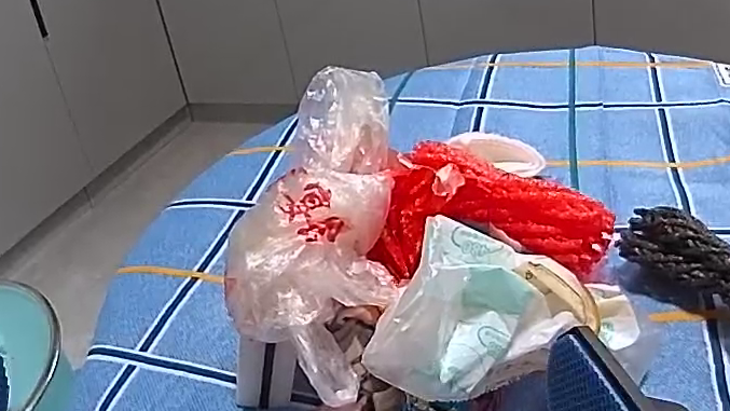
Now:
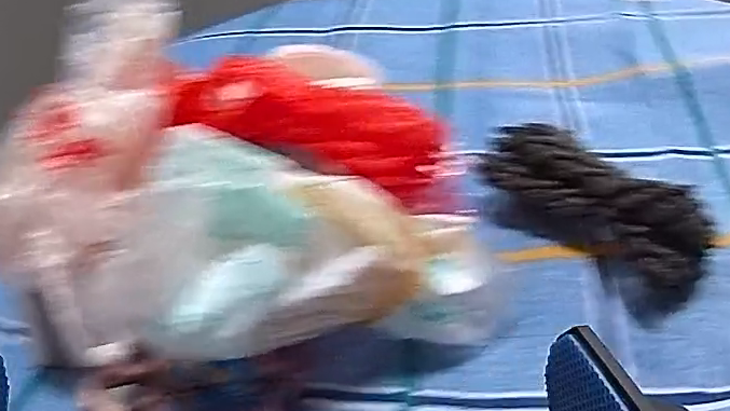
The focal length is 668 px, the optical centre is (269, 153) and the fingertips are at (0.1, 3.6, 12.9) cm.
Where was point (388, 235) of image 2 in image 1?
[574, 303]
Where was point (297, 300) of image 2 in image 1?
[514, 355]
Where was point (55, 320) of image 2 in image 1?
[272, 367]
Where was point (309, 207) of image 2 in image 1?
[528, 283]
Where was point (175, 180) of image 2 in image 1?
[438, 262]
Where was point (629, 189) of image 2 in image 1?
out of view
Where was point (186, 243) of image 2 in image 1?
[446, 312]
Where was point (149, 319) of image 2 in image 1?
[419, 372]
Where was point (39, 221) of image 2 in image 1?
[287, 285]
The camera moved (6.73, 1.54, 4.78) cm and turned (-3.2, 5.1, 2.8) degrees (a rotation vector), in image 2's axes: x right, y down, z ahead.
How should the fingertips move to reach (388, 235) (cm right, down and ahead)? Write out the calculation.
In image 1: (574, 303)
Lens distortion: too large to triangulate
Depth: about 21.3 cm
Right of the camera = (x - centre x) * depth / focal length = (388 - 269) * 21.3 / 668 = 3.8 cm
Down from the camera = (y - centre y) * depth / focal length = (235 - 153) * 21.3 / 668 = 2.6 cm
From the fingertips = (right, down, depth) - fingertips = (3.8, 2.6, 21.3) - (0.1, 3.6, 12.9) = (3.7, -1.0, 8.4) cm
Between the fingers? no
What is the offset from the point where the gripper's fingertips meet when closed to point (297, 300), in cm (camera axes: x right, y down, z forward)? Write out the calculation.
In image 1: (514, 355)
Lens distortion: too large to triangulate
Depth: about 19.8 cm
Right of the camera = (x - centre x) * depth / focal length = (297 - 269) * 19.8 / 668 = 0.8 cm
Down from the camera = (y - centre y) * depth / focal length = (300 - 153) * 19.8 / 668 = 4.4 cm
From the fingertips = (right, down, depth) - fingertips = (0.8, 4.4, 19.8) - (0.1, 3.6, 12.9) = (0.7, 0.8, 6.9) cm
Between the fingers? no
